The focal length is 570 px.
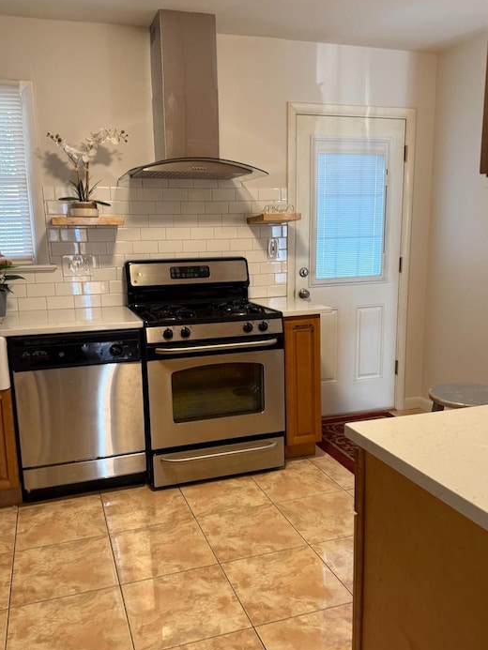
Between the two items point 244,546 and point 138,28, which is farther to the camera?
point 138,28

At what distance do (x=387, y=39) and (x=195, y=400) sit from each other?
2.52 meters

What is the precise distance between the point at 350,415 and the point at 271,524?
1.64m

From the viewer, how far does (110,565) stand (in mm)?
2279

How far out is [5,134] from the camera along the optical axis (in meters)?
3.14

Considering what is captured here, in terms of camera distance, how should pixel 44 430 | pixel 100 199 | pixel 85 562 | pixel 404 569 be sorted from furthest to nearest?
1. pixel 100 199
2. pixel 44 430
3. pixel 85 562
4. pixel 404 569

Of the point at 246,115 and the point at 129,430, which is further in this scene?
the point at 246,115

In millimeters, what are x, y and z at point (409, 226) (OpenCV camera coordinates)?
(1156, -685, 4012)

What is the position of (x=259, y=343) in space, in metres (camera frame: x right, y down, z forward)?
(0.08, 0.10, 3.05)

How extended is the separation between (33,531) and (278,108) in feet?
9.17

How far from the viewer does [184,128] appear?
3.13 m

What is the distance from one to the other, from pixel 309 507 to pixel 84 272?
5.96 feet

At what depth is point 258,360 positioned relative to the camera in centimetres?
307

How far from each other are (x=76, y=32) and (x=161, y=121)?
0.68 metres

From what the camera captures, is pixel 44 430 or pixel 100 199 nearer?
pixel 44 430

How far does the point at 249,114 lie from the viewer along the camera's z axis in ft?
11.6

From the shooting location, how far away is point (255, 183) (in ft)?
11.8

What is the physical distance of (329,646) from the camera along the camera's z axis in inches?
70.8

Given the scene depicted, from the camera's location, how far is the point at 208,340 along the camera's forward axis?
2.95m

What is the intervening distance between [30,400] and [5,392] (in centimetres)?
12

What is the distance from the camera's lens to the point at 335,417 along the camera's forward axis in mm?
4023

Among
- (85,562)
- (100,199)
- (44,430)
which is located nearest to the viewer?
(85,562)

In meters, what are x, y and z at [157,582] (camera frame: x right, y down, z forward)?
(-0.34, 1.01, 2.15)
